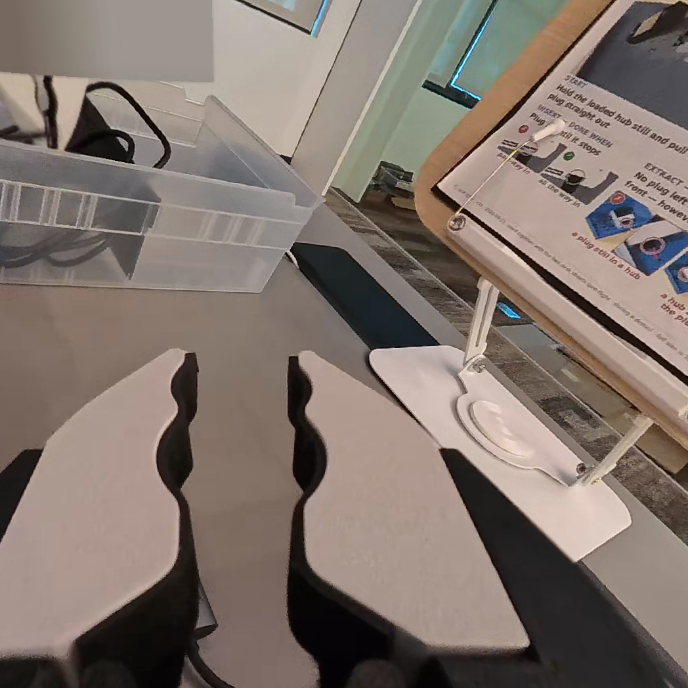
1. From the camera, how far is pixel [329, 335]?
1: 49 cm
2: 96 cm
1
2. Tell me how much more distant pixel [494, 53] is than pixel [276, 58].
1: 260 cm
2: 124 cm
2
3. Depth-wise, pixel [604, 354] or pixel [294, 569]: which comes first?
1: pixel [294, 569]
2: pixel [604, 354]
1
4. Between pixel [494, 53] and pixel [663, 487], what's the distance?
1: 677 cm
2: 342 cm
2
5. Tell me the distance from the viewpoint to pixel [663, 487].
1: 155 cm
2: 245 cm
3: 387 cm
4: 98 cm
2
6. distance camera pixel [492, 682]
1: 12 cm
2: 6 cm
2
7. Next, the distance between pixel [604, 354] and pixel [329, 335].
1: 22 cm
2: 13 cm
1
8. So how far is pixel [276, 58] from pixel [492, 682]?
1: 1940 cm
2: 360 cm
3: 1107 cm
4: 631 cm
2
